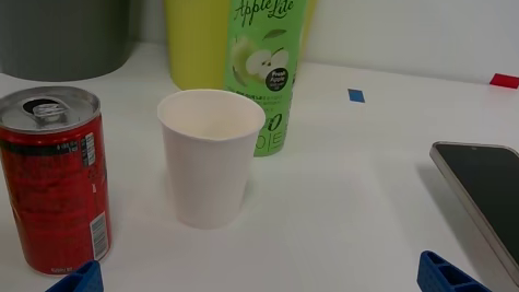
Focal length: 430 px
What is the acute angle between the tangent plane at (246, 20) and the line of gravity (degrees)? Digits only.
2
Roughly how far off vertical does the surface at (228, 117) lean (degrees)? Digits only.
16
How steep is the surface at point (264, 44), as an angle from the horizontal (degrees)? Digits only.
89
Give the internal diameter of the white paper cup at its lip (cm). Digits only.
6.2
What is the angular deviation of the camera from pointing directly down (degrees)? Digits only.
59
